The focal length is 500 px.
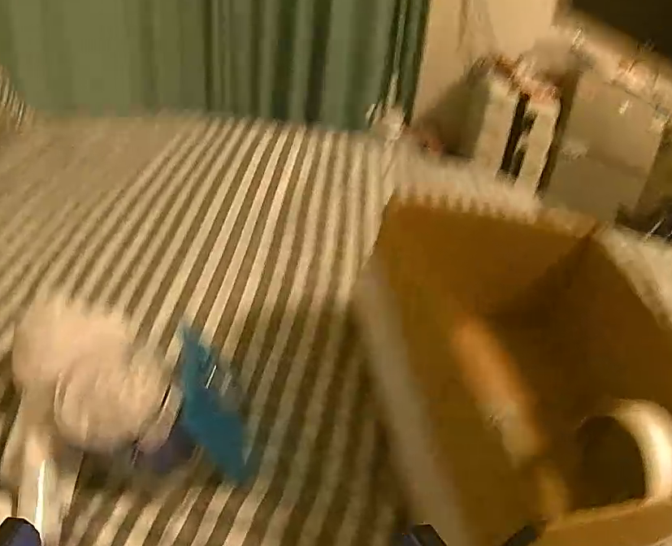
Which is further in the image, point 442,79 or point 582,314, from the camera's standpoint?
point 442,79

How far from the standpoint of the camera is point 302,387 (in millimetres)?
318

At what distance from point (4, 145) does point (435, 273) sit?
0.585 metres

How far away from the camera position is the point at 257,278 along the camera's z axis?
1.309 ft

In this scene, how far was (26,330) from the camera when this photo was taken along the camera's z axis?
0.821ft

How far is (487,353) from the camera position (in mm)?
371

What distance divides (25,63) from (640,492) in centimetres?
127.4

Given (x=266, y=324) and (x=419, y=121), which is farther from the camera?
(x=419, y=121)

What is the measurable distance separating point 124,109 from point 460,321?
139.8 centimetres

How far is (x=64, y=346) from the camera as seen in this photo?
0.814 ft

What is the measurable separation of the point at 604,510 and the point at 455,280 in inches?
8.55

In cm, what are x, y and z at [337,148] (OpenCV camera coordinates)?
(0.7, -15.4, 61.0)

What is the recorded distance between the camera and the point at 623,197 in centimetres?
169.7

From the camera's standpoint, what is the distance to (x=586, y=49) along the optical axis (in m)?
1.665

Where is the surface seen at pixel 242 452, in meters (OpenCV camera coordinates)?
(-0.053, 0.103, 0.273)

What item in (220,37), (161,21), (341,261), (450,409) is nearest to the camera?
(450,409)

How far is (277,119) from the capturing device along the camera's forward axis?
2219 mm

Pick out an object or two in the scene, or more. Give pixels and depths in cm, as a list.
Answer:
- box (617, 535): 16.7 cm
